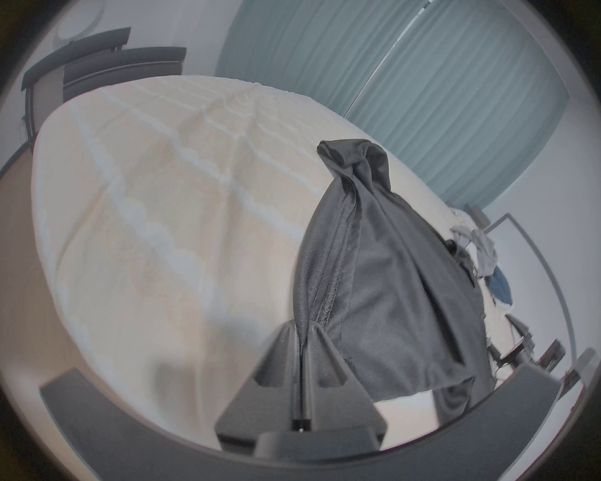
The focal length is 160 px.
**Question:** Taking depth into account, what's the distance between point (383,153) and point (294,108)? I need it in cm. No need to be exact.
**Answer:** I'd say 35 cm.

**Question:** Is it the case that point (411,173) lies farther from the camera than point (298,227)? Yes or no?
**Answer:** yes

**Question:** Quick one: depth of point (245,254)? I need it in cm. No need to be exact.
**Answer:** Approximately 9 cm.

